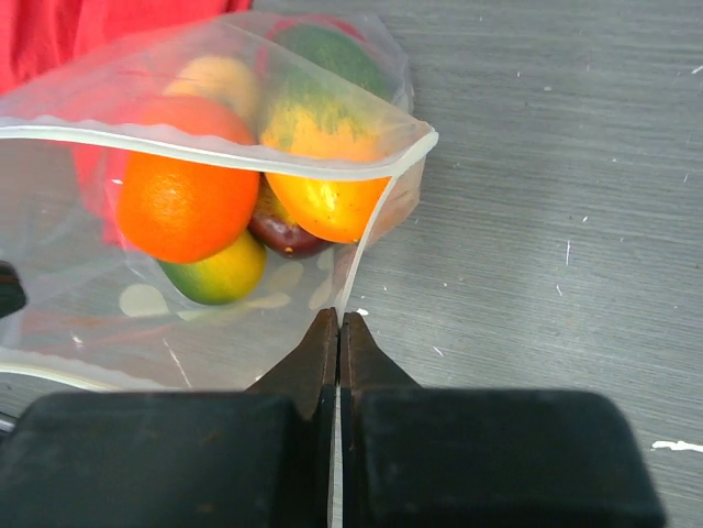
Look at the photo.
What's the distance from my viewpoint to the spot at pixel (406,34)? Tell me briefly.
That's 0.306 meters.
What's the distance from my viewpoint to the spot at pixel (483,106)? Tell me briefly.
That's 0.298 meters.
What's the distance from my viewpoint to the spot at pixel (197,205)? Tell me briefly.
That's 0.186 meters.
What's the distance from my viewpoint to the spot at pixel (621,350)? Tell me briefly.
That's 0.293 meters.
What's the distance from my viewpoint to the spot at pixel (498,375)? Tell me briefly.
That's 0.315 meters.
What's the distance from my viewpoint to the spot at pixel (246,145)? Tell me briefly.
That's 0.184 meters.
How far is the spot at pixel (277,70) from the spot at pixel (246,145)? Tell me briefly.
Straight line: 0.054 meters.
